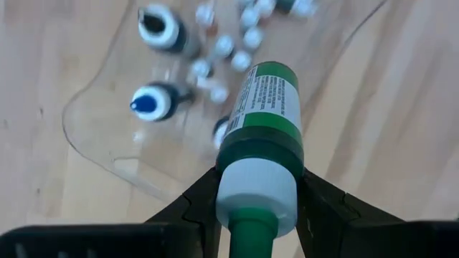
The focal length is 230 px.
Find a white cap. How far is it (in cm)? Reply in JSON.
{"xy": [241, 61], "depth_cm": 27.2}
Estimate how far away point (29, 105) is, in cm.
28.9
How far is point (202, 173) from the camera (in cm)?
30.1
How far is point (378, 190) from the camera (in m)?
0.30
